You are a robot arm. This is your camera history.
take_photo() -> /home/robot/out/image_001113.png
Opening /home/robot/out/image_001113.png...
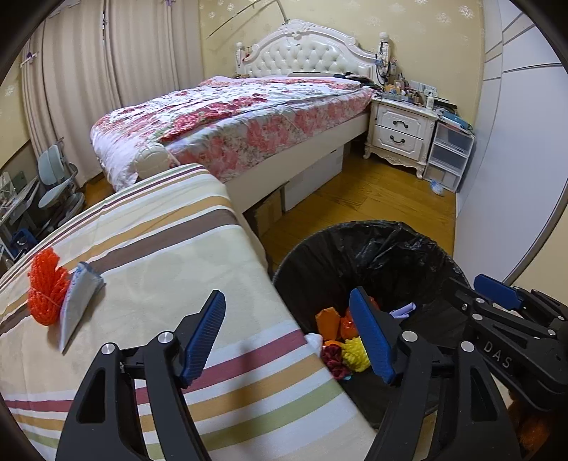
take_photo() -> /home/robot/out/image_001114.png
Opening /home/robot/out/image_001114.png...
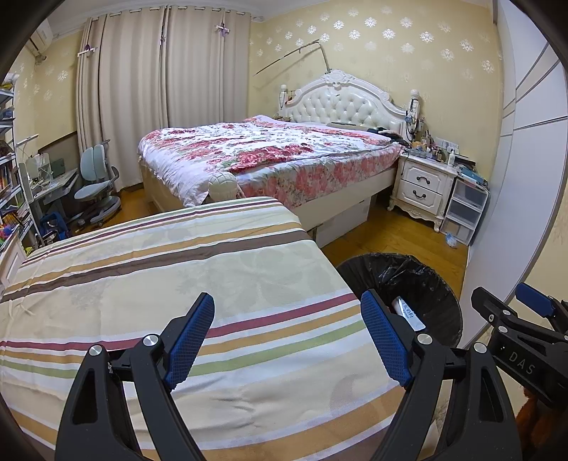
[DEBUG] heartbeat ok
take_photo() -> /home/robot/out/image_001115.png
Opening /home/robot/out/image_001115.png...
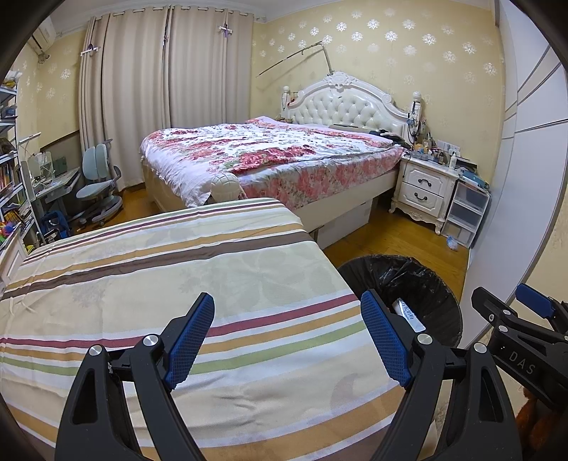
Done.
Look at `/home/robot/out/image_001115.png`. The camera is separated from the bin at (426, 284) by 38.4 cm.
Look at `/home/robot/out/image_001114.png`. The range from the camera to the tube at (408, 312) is 37.5 cm.
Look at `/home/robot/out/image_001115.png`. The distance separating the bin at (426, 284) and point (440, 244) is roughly 142.4 cm.
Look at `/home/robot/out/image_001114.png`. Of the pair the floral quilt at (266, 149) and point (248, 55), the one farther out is point (248, 55).
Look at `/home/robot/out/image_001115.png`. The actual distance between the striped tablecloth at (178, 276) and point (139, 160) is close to 274.1 cm.
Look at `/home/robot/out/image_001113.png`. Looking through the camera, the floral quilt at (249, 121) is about 64.2 cm away.
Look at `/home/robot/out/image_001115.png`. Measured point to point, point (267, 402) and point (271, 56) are 372.7 cm apart.
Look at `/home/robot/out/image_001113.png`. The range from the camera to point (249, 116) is 64.7 cm.
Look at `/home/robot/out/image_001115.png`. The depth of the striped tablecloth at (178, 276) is 26.9 cm.
